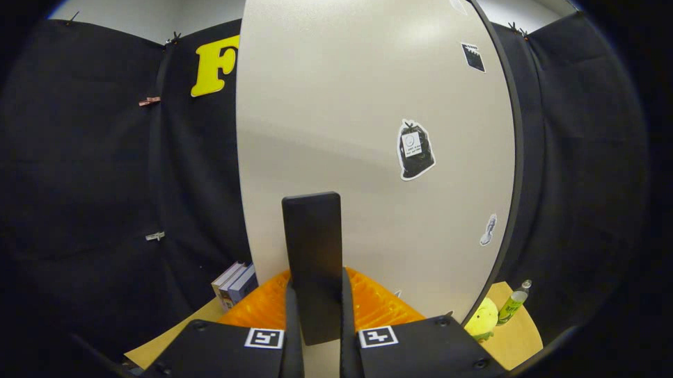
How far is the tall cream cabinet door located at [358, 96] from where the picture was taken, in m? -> Depth: 0.144m.
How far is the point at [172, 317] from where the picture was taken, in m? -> Depth: 0.746m.
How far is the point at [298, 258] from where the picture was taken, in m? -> Depth: 0.120m.
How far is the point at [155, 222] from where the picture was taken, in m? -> Depth: 0.783m.
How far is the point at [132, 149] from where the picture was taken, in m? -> Depth: 0.653m.
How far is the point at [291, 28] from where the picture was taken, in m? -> Depth: 0.123m.
